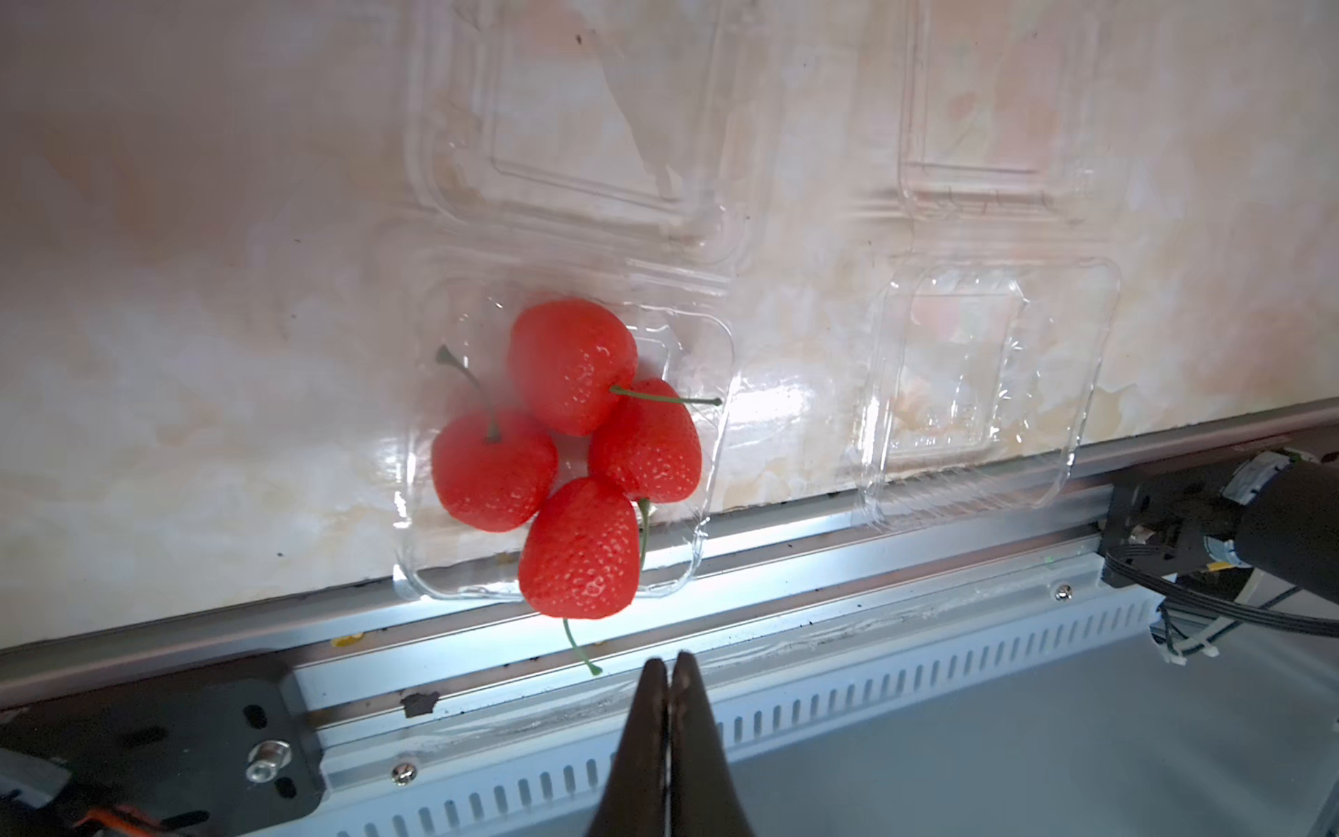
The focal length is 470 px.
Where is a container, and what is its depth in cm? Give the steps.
Position in the image: (987, 333)
Endpoints: (969, 513), (1003, 259)
Size in pixels = √((1003 - 969)² + (513 - 259)²) = 256 px
Actual size ≈ 11.5 cm
Distance = focal length × actual size / size in pixels = 470 × 11.5 / 256 = 21.1 cm
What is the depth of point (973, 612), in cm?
26.1
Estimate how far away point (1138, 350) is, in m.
0.234
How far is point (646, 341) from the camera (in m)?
0.175
